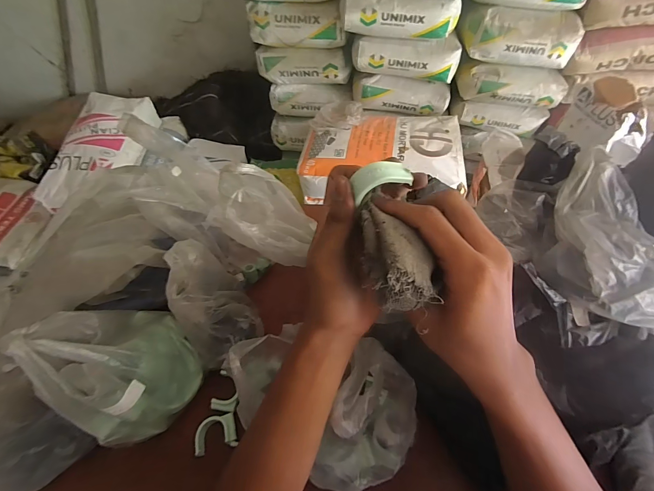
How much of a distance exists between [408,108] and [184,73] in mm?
1323

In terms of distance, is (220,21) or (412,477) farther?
(220,21)

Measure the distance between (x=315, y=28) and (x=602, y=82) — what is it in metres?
0.854

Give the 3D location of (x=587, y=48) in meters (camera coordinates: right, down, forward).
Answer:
(0.837, -0.633, 0.947)

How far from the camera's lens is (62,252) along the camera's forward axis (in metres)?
0.432

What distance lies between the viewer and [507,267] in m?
0.193

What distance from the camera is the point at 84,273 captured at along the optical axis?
41.6cm

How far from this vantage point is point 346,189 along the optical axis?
213 mm

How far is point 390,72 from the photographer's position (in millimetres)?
1057

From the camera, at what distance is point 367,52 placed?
1015mm

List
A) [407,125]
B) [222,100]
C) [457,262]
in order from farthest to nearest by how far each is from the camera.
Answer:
[222,100] > [407,125] > [457,262]

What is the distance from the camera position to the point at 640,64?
0.932 m

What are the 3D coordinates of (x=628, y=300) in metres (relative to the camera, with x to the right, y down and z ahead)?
(0.297, 0.054, 0.296)

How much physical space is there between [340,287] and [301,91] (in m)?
1.216

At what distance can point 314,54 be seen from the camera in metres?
1.119

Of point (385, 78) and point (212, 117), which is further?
point (212, 117)

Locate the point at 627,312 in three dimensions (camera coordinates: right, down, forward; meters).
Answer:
(0.295, 0.065, 0.296)

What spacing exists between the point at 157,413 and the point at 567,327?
1.532 feet

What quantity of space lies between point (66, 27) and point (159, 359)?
2178 mm

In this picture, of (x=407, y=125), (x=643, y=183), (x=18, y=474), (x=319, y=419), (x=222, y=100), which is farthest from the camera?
(x=222, y=100)

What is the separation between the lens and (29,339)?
30.7 cm

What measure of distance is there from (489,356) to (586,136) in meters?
0.939

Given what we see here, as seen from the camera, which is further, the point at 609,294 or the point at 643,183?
the point at 643,183
